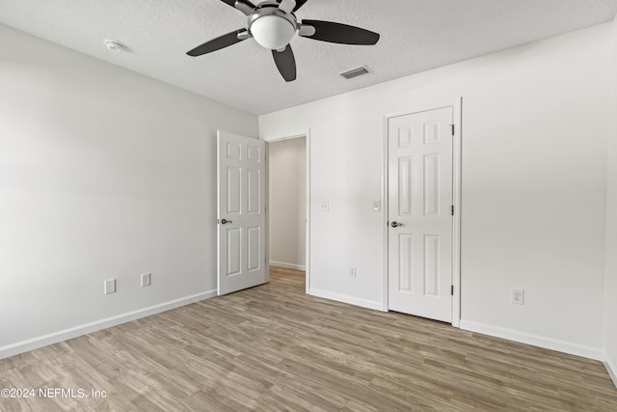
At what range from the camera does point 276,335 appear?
2.56 m

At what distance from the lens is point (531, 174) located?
7.83ft

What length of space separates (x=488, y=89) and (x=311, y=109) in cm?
199

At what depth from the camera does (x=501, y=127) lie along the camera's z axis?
2508 millimetres

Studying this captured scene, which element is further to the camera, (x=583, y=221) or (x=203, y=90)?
(x=203, y=90)

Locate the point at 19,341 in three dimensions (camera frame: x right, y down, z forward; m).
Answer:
(-2.29, 1.07, 2.24)

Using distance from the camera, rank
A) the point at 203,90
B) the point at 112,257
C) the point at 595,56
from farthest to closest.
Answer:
1. the point at 203,90
2. the point at 112,257
3. the point at 595,56

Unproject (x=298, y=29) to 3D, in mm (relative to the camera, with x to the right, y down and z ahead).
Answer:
(-61, -1059, 1698)

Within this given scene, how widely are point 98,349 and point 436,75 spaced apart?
12.9 ft

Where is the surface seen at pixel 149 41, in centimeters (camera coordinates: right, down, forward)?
(-133, -138, 238)

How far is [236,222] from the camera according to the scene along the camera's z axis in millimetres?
3842

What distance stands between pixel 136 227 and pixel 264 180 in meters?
1.83

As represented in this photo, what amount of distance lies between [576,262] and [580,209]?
0.42 meters

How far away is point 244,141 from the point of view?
391 cm

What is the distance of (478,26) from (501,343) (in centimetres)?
257

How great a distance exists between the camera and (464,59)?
2.66m

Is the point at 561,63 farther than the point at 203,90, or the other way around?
the point at 203,90

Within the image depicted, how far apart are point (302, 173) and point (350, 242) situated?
233 centimetres

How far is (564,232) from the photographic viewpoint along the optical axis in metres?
2.26

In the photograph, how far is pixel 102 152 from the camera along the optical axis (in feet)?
8.89

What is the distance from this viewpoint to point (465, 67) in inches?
105

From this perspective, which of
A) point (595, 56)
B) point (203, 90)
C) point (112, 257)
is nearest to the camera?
point (595, 56)

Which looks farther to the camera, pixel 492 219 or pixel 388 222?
pixel 388 222
